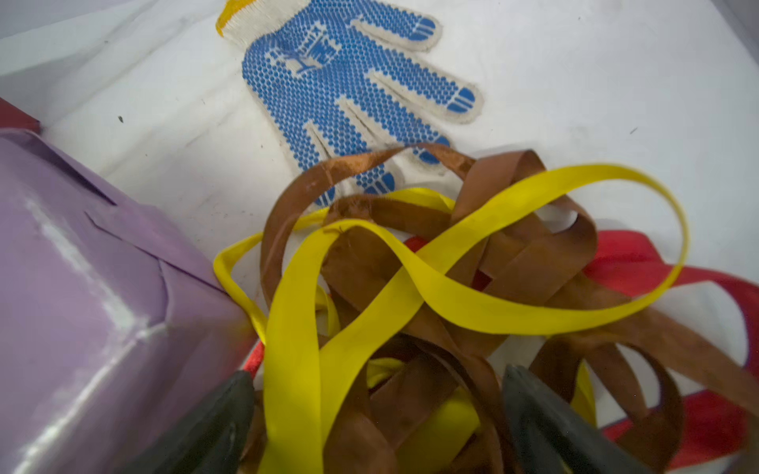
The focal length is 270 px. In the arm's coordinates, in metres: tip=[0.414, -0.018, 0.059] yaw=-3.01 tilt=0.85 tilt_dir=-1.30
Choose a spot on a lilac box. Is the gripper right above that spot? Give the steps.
Lilac box: at (82, 287)
Where the gripper would land: (384, 375)
Offset right in the picture ≈ -0.088 m
Offset up in the picture ≈ 0.026 m
Picture right, in the arm's axes = (cos(yaw), sin(yaw)) = (cos(-3.01), sin(-3.01)) = (-0.991, -0.131)
Picture up, in the arm's axes = (-sin(yaw), cos(yaw)) = (0.131, -0.991)
Move = offset right × picture right + offset up × picture up = -0.088 × (-0.991, -0.131) + 0.026 × (0.131, -0.991) = (0.091, -0.014) m
New position = tip + move = (0.414, -0.018) + (0.091, -0.014) = (0.505, -0.032) m
Distance to move = √(0.091² + (-0.014)²) = 0.092 m
Lined up (within 0.02 m)? 0.092 ≥ 0.02, so no
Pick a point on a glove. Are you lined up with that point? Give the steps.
Glove: at (354, 82)
Where the gripper would land: (384, 375)
Offset right in the picture ≈ -0.022 m
Offset up in the picture ≈ 0.173 m
Picture right, in the arm's axes = (cos(yaw), sin(yaw)) = (cos(-3.01), sin(-3.01)) = (-0.991, -0.131)
Picture up, in the arm's axes = (-sin(yaw), cos(yaw)) = (0.131, -0.991)
Move = offset right × picture right + offset up × picture up = -0.022 × (-0.991, -0.131) + 0.173 × (0.131, -0.991) = (0.044, -0.169) m
New position = tip + move = (0.414, -0.018) + (0.044, -0.169) = (0.458, -0.187) m
Distance to move = √(0.044² + (-0.169)²) = 0.175 m
Lined up (within 0.02 m)? 0.175 ≥ 0.02, so no
